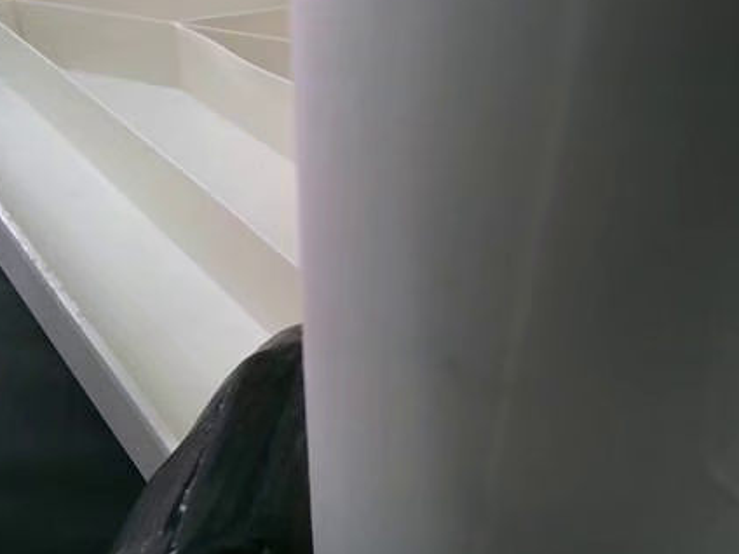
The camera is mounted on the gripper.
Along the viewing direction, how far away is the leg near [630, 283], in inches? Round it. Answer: around 2 inches
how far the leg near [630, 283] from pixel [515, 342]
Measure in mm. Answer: around 10 millimeters
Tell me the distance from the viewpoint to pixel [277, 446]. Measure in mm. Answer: around 64 millimeters
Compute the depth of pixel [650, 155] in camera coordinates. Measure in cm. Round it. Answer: around 5 centimeters
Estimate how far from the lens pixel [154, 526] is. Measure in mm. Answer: around 59 millimeters
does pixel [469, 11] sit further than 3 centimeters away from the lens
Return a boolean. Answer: true
